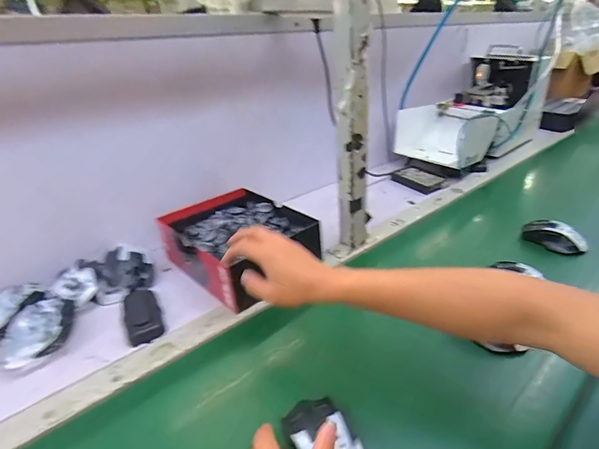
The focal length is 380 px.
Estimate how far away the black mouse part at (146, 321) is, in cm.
56.6
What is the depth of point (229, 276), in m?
0.644
